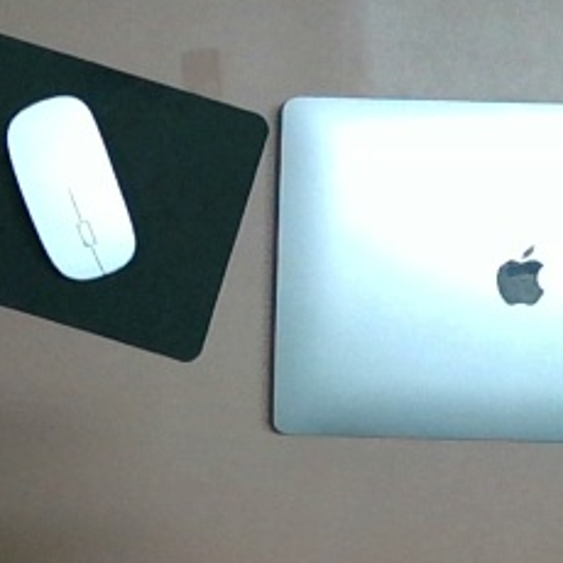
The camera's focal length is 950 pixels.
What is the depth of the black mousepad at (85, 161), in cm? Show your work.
Real span ≈ 15.9 cm
Opposite edges: (39, 314), (113, 70)
Apparent span = √((113 - 39)² + (314 - 70)²) = 255 px
Depth = focal length × real span / apparent span = 950 × 15.9 / 255 = 59.2 cm
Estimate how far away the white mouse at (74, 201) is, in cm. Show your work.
Real span ≈ 11.1 cm
Opposite edges: (40, 101), (100, 275)
Apparent span = √((100 - 40)² + (275 - 101)²) = 184 px
Depth = focal length × real span / apparent span = 950 × 11.1 / 184 = 57.3 cm
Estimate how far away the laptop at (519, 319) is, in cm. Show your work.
Real span ≈ 20.9 cm
Opposite edges: (516, 438), (526, 102)
Apparent span = √((526 - 516)² + (438 - 102)²) = 336 px
Depth = focal length × real span / apparent span = 950 × 20.9 / 336 = 59.1 cm
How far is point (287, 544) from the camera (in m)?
0.629
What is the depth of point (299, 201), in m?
0.590
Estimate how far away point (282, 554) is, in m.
0.630
